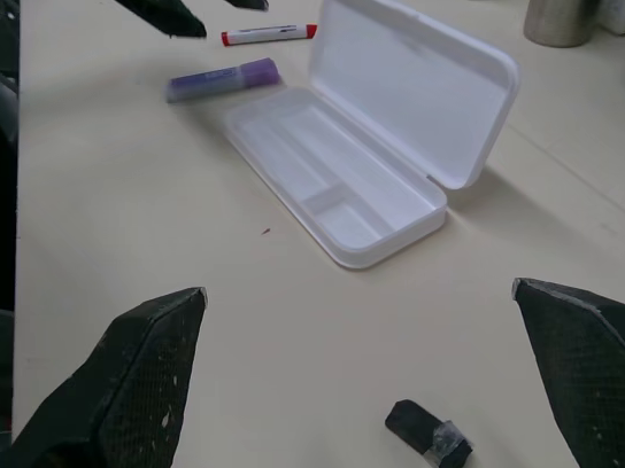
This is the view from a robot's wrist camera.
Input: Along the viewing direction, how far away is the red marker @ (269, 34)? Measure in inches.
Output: 20.1 in
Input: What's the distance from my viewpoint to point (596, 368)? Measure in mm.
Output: 72 mm
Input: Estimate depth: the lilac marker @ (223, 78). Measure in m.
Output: 0.440 m
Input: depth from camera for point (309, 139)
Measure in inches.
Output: 14.9 in
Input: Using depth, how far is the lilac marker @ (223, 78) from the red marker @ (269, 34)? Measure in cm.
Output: 10.8 cm
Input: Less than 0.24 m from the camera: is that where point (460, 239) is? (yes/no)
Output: no
